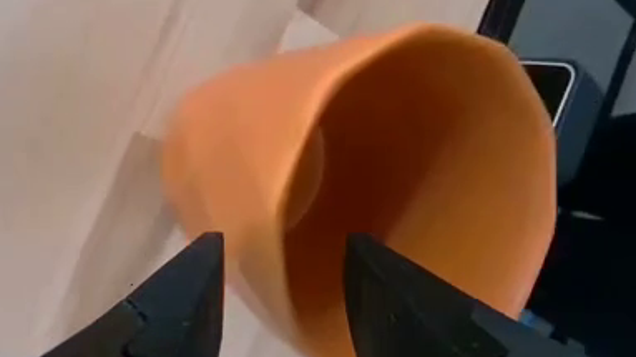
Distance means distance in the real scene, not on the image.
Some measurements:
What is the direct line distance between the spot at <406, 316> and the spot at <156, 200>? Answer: ~13.1 centimetres.
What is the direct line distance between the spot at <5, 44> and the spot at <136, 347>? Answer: ~13.3 centimetres.
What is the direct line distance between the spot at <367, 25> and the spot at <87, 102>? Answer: ~12.0 centimetres.
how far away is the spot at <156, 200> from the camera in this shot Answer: ~18.8 centimetres.
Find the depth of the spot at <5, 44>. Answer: ~15.2 centimetres.
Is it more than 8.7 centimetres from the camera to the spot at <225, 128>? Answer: Yes.
